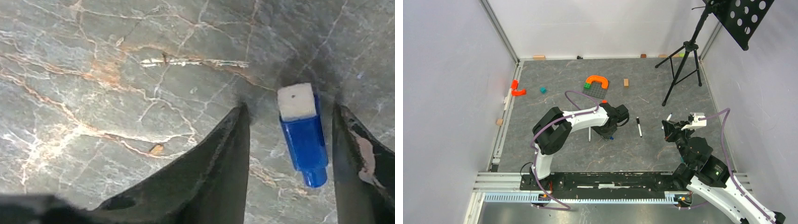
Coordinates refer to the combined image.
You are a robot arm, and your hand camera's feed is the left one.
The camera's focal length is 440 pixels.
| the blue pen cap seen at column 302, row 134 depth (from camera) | 14.0 cm |
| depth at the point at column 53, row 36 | 14.0 cm |
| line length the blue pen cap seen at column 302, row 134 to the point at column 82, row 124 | 7.6 cm |
